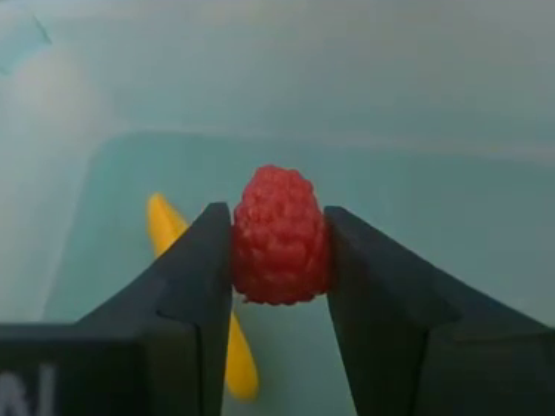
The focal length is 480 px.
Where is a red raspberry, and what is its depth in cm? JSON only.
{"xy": [281, 243], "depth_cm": 9.2}
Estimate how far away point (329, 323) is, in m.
0.145
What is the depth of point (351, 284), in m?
0.083
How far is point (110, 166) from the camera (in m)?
0.180
